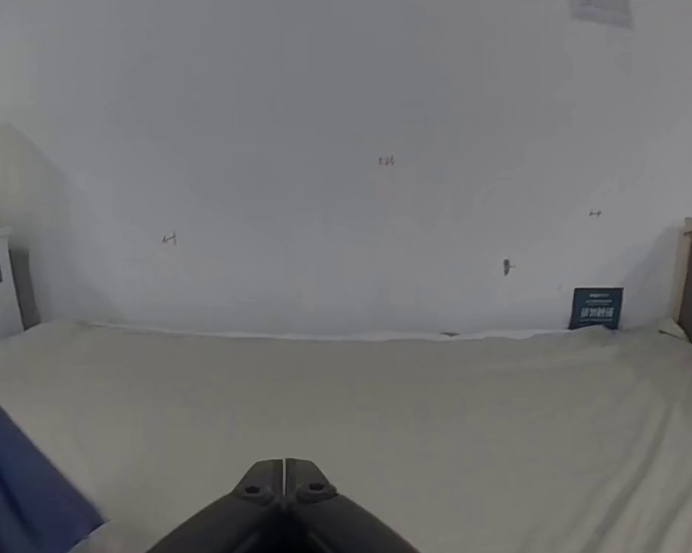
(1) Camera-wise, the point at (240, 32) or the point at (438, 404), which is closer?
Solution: The point at (438, 404).
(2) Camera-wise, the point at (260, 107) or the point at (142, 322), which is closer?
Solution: The point at (260, 107).
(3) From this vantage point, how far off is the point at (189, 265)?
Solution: 1.21 meters.
